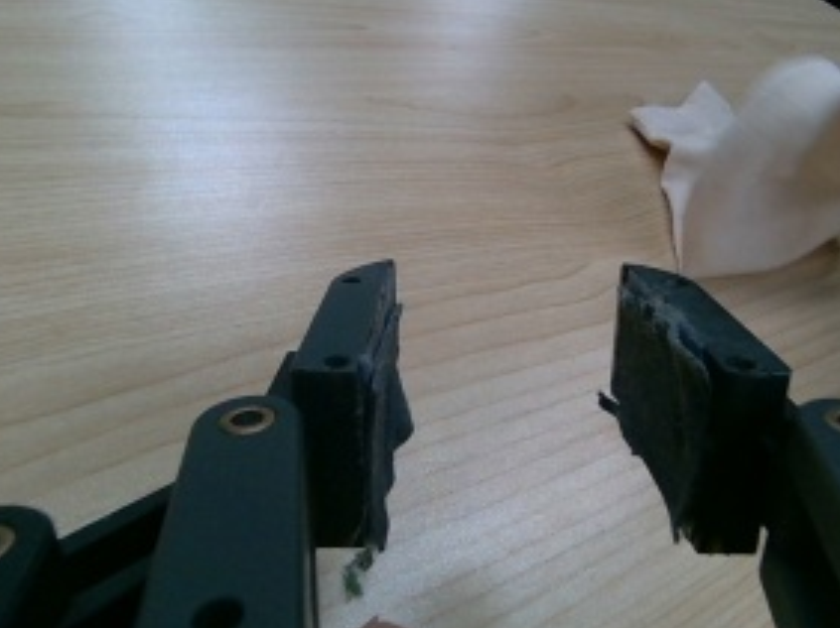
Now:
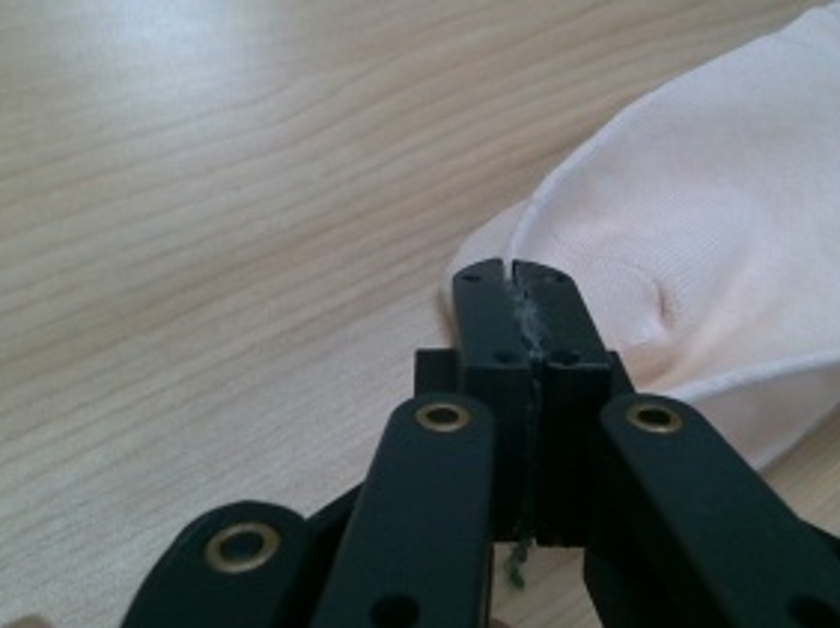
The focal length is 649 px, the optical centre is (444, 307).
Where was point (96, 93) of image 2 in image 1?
[431, 250]
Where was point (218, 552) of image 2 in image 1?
on the gripper
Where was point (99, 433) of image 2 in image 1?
[514, 595]
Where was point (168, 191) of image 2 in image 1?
[513, 352]
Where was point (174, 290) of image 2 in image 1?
[543, 451]
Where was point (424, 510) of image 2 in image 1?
on the gripper
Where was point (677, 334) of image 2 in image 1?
out of view
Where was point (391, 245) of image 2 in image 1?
hidden
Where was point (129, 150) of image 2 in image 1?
[471, 307]
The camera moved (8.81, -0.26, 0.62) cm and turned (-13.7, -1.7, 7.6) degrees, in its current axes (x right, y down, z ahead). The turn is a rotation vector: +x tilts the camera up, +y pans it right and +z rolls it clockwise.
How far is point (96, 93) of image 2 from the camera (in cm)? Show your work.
In image 1: (431, 250)
Lens distortion: small
With the camera's turn undone = (431, 250) rotated by (13.7, 1.7, -7.6) degrees = (432, 89)
Disparity in x = 432 - 96 = 336 px
Pixels from centre = 432 - 444 = -12 px
Depth = (focal length * move right - pixels from centre * move ahead) / disparity = (649 * 8.81 - (-12) * 0.62) / 336 = (5717.69 - (-7.44)) / 336 = 5725.13 / 336 = 17.0 cm
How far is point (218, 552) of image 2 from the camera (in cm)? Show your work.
In image 1: it moves with the camera, so can't triangulate
Depth ~ 5.9 cm
